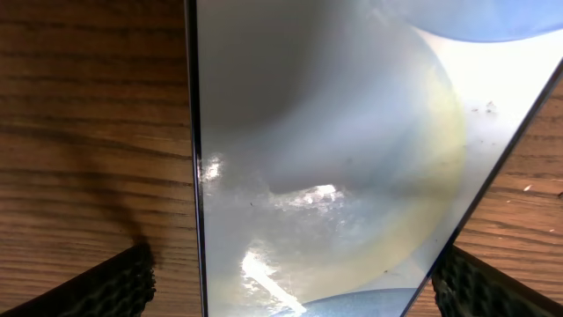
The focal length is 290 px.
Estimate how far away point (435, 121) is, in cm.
7.2
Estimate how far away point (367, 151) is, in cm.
7.6
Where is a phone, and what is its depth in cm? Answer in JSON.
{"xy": [366, 100], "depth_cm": 6.9}
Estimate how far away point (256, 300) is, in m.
0.112
